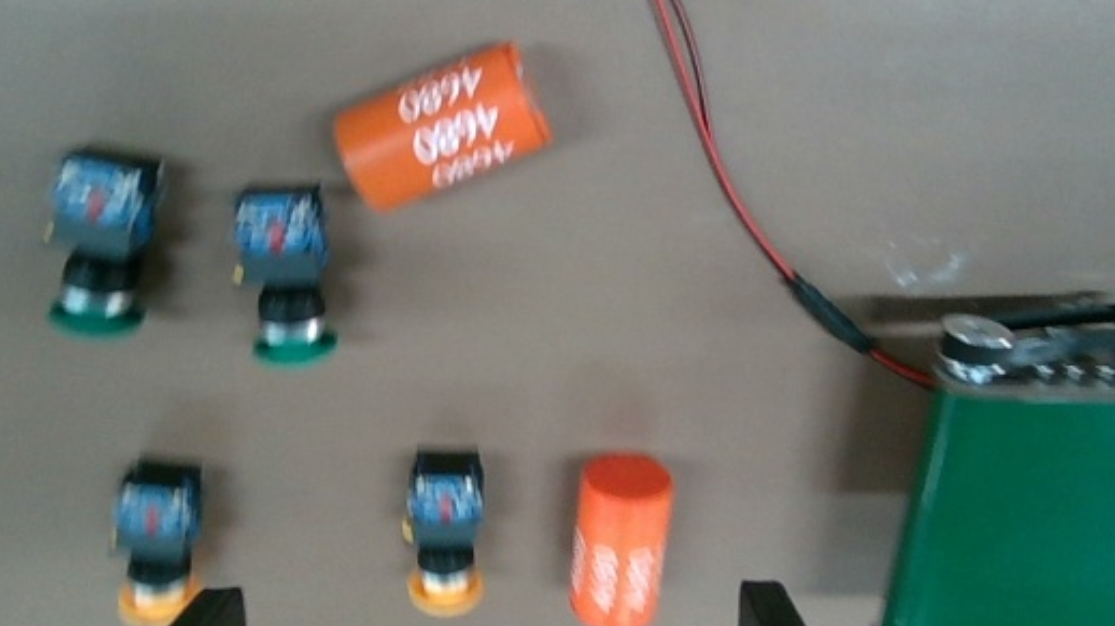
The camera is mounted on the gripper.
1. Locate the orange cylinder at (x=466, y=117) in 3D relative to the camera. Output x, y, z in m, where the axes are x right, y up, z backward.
[-0.034, 0.067, -0.328]
